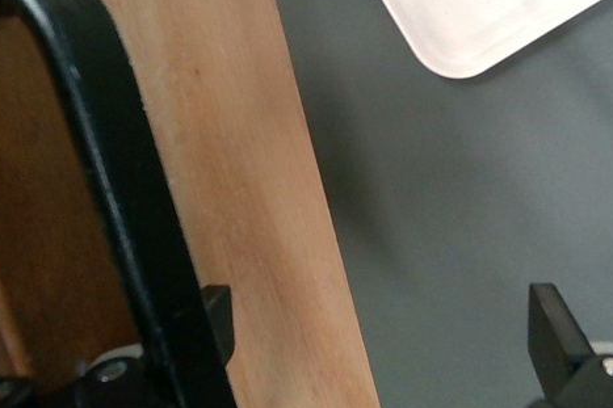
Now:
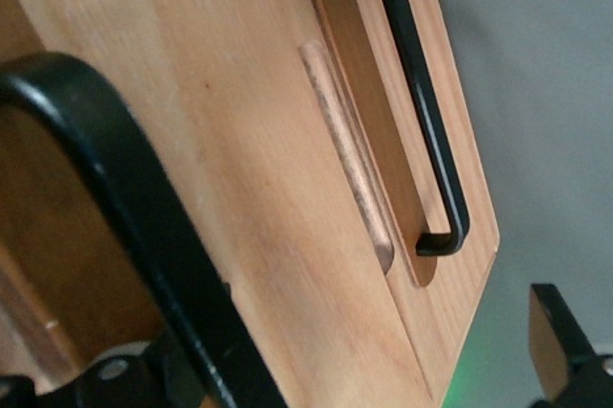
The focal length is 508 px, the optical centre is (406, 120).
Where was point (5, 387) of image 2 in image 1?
on the gripper
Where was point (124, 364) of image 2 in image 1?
on the gripper
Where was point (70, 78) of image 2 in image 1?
on the gripper
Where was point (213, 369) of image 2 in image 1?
on the gripper
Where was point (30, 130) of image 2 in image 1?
on the gripper
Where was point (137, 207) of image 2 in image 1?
on the gripper
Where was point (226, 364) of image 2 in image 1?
on the gripper
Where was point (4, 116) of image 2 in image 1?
on the gripper
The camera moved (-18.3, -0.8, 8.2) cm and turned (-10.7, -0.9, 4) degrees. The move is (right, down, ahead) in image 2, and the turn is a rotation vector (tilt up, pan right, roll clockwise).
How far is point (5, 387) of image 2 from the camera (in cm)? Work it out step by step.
Match in image 1: it moves with the camera, so can't triangulate
Depth ≈ 9.2 cm
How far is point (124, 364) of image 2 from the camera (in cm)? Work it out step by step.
Match in image 1: it moves with the camera, so can't triangulate
Depth ≈ 9.8 cm
